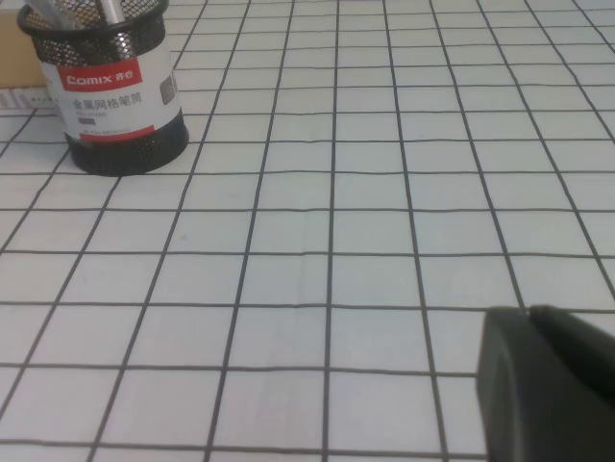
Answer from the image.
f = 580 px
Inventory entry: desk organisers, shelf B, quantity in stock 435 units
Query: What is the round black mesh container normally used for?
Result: Holding pens and pencils
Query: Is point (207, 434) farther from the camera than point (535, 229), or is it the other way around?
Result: Point (535, 229) is deeper.
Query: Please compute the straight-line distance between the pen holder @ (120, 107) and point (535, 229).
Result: Around 0.260 m.
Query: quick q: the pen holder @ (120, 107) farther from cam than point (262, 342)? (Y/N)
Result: Y
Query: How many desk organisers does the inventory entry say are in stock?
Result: 435 units
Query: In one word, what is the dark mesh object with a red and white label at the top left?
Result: Cup
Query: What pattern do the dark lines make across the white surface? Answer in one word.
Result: Grid
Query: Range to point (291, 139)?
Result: Looks like 0.421 m.
